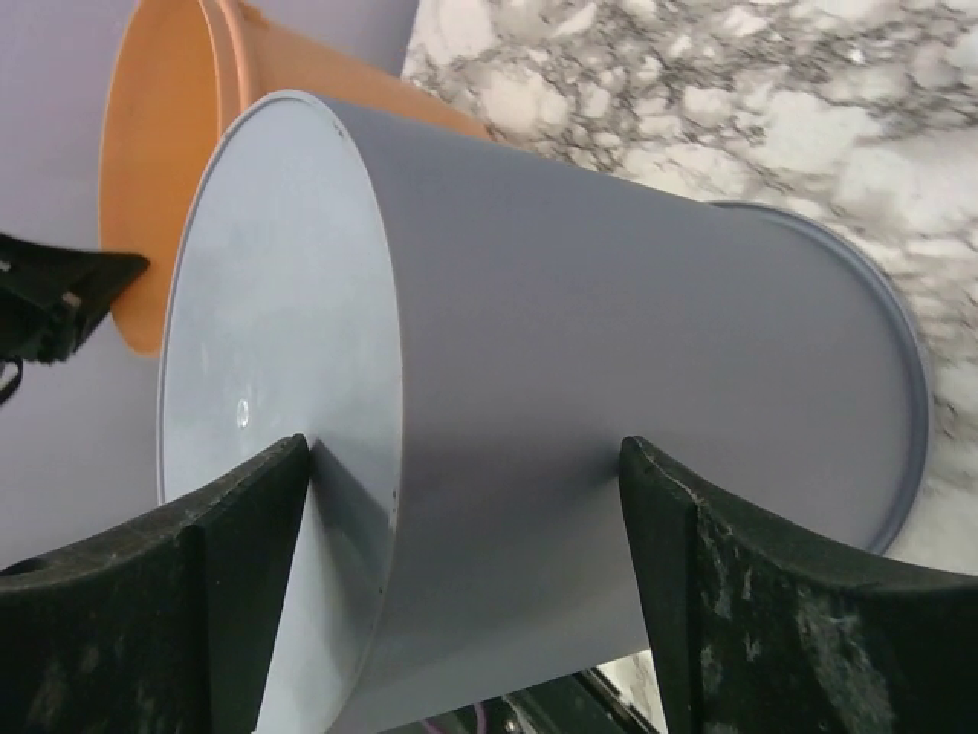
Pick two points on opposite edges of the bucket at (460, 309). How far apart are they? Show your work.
True span ≈ 15.1 cm
Edges: (465, 703), (599, 174)
Span in pixels = sqrt((599 - 465)^2 + (703 - 174)^2) = 546 px
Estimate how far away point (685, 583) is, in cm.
9.6
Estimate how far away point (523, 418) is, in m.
0.13
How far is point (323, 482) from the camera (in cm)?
13.9
